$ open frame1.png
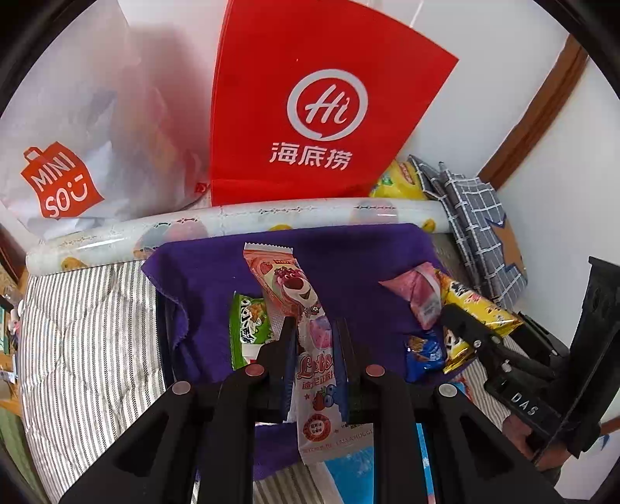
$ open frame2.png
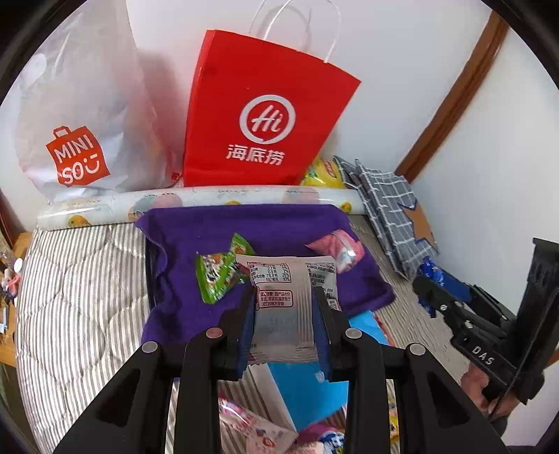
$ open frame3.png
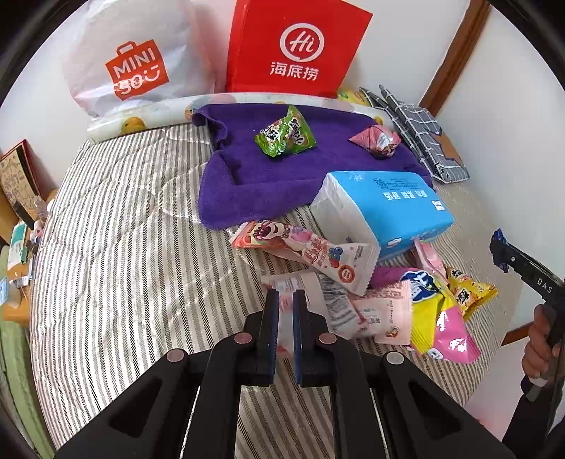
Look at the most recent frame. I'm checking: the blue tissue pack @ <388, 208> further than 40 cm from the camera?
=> No.
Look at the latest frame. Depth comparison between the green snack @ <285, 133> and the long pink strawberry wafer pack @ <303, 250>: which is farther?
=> The green snack.
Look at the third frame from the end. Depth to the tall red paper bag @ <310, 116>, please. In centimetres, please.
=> 20.7 cm.
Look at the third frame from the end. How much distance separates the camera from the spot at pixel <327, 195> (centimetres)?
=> 31.2 cm.
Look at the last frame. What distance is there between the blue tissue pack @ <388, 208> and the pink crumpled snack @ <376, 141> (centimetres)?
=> 20.5 cm.
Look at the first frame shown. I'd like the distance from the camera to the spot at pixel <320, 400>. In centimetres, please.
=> 9.4 cm.
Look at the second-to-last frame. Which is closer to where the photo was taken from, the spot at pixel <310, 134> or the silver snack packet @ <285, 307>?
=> The silver snack packet @ <285, 307>.
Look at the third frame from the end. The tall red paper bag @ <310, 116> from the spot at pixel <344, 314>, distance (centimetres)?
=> 20.9 cm.
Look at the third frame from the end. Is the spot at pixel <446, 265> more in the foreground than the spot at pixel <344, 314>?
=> No.
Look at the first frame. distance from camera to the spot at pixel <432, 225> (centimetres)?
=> 35.8 cm.
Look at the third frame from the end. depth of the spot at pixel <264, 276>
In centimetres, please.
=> 13.9 cm.
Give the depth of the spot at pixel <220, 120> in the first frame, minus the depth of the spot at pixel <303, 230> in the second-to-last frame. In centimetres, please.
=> -19.4 cm.
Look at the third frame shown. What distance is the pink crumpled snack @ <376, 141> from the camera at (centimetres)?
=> 31.4 cm.
